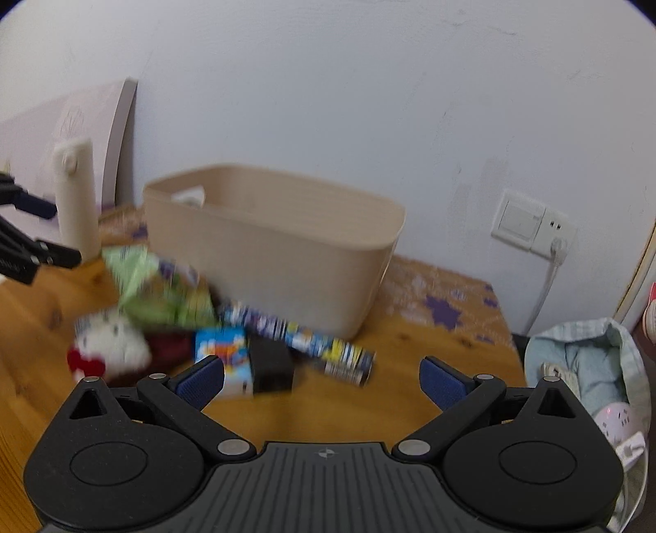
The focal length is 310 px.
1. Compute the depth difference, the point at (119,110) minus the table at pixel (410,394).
~20.0 centimeters
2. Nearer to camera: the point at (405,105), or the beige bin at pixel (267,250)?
the beige bin at pixel (267,250)
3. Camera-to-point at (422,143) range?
~44.5 centimeters
